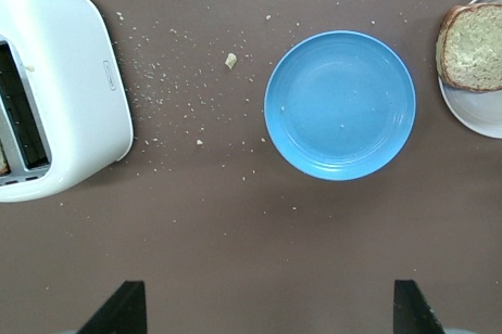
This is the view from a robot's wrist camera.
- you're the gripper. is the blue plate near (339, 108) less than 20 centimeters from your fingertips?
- no
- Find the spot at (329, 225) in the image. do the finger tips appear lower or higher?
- lower
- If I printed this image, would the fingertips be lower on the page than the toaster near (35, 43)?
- yes
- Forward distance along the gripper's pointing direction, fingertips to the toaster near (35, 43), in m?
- 0.250 meters
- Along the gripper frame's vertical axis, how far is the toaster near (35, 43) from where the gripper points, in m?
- up 0.124 meters
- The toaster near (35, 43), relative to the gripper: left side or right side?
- left
